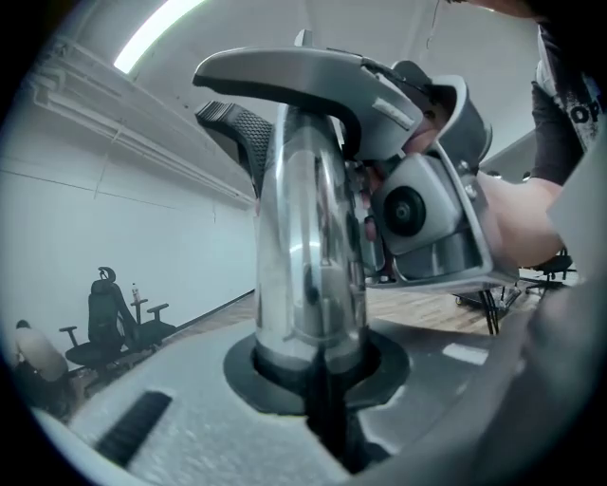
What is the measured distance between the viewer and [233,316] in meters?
2.340

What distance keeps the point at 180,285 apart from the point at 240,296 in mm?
1634

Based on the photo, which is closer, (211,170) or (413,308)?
(413,308)

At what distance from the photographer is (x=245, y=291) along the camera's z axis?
3.551m

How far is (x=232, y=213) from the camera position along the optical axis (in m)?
3.498

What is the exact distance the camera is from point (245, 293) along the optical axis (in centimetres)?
351.4

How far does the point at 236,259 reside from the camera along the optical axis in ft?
11.184

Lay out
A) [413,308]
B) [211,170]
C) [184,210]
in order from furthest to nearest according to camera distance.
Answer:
[211,170] → [184,210] → [413,308]

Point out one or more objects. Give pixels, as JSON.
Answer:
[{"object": "chrome tube", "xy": [308, 247]}]

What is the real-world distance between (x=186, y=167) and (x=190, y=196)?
692 millimetres

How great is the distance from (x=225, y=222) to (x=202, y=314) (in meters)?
2.110

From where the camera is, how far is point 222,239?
3044 millimetres

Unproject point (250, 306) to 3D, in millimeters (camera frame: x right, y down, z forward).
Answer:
(-1235, 1469, 2868)

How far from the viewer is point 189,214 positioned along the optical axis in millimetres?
2252

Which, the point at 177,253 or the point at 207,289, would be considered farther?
the point at 207,289

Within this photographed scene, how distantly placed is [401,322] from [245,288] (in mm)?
3554

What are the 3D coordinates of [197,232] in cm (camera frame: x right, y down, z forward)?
(-214.9, -14.5, 242.1)

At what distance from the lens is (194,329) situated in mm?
1766
